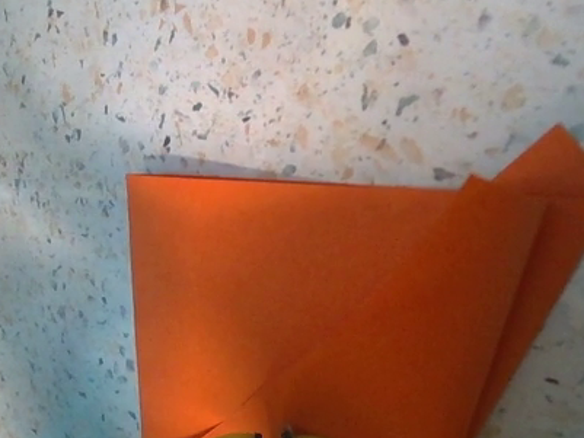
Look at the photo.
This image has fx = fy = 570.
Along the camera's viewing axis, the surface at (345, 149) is 8.3 cm out.
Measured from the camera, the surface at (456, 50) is 7.2 cm away.
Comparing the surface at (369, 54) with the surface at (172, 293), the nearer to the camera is the surface at (369, 54).
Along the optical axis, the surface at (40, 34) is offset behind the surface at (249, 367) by 3.8 cm.
